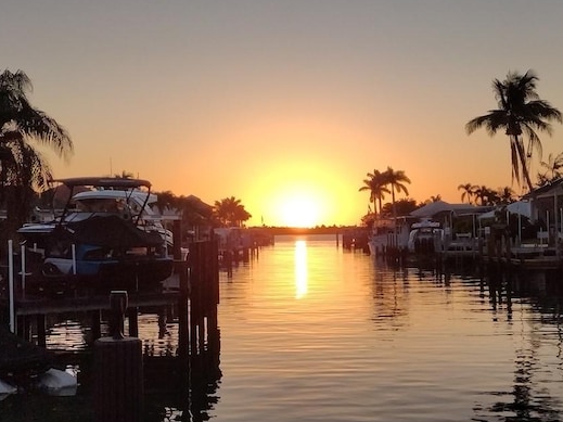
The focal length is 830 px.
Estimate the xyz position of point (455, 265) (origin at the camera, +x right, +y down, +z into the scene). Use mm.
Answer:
(15049, 4705, 71533)

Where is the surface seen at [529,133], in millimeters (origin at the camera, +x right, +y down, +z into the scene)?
(20131, -6239, 66931)

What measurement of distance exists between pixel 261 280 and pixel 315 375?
43.3 meters

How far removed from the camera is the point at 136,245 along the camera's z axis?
24412 millimetres

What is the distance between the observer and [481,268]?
6020 centimetres

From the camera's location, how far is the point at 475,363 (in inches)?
872

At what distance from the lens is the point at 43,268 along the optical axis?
24.5 meters

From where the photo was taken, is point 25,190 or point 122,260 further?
point 25,190

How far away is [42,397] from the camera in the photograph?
1804 centimetres

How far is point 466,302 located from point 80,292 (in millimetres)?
22869

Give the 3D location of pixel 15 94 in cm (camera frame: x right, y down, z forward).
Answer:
(-1218, -532, 3806)

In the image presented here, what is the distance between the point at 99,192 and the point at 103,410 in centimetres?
2445

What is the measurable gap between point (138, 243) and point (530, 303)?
71.3ft

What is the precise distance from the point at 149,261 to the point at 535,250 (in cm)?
3641

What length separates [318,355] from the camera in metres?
24.3

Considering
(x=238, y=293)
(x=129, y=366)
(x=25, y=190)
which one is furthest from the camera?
(x=238, y=293)

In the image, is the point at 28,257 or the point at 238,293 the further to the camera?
the point at 238,293

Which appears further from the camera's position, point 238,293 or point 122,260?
point 238,293

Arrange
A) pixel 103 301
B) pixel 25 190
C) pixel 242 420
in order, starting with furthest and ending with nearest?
pixel 25 190 > pixel 103 301 > pixel 242 420

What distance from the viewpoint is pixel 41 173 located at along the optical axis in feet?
125

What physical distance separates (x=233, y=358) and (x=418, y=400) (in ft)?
26.0

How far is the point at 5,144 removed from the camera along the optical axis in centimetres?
3703

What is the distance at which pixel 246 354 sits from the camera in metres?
24.9
